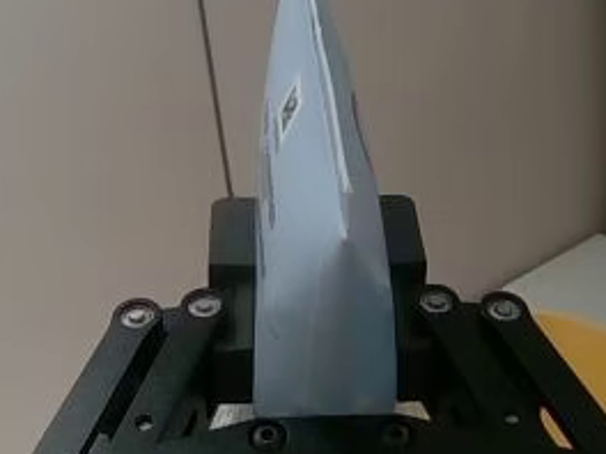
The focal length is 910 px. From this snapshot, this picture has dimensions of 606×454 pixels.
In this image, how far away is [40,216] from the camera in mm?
547

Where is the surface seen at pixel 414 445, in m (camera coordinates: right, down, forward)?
(0.015, 0.029, 0.126)

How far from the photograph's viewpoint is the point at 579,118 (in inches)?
36.13

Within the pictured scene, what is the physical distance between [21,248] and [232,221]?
405 mm

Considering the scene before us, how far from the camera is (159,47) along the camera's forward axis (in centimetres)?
56.9

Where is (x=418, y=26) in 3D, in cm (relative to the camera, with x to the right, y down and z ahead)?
(9.6, -16.7, 73.9)

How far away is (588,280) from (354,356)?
81.6 cm

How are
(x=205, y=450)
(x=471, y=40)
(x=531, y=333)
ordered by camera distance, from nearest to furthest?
1. (x=205, y=450)
2. (x=531, y=333)
3. (x=471, y=40)

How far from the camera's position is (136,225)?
23.70 inches

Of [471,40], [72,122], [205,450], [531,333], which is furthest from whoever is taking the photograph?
[471,40]

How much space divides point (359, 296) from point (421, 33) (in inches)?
25.10

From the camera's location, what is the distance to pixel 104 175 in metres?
0.572

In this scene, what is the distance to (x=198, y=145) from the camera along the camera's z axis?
0.617 metres

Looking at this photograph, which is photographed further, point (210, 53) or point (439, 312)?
point (210, 53)

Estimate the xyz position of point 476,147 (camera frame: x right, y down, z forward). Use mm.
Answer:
(159, -74, 836)

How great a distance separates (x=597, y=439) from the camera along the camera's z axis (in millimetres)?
137

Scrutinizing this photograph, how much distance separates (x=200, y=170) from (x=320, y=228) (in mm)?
499

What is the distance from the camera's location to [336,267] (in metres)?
0.132

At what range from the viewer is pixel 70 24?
0.522 m

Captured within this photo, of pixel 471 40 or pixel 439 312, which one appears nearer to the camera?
pixel 439 312

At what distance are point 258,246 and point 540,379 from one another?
0.052 m

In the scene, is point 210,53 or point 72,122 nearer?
point 72,122
